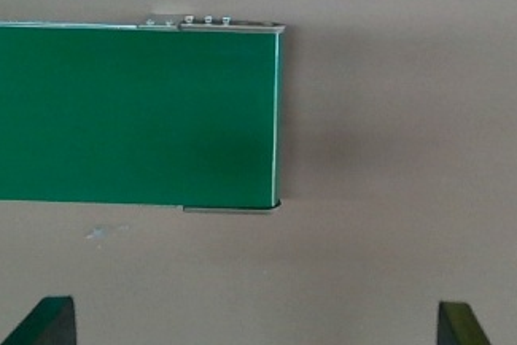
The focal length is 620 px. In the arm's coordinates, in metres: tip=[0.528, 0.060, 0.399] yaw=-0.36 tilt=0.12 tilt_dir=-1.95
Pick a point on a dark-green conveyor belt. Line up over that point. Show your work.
Dark-green conveyor belt: at (29, 107)
Going straight down, the gripper lands at: (287, 53)
Error right in the picture ≈ -0.207 m
Error up in the picture ≈ -0.030 m
Picture right, in the arm's axes = (cos(yaw), sin(yaw)) = (cos(-0.36), sin(-0.36)) = (0.936, -0.352)
Picture up, in the arm's axes = (-sin(yaw), cos(yaw)) = (0.352, 0.936)
Move = error right × picture right + error up × picture up = -0.207 × (0.936, -0.352) + (-0.030) × (0.352, 0.936) = (-0.204, 0.045) m
New position = tip + move = (0.528, 0.060) + (-0.204, 0.045) = (0.324, 0.105) m
Length of the move = √((-0.204)² + 0.045²) = 0.209 m
Lined up to begin with (within 0.02 m)? 0.209 ≥ 0.02, so no
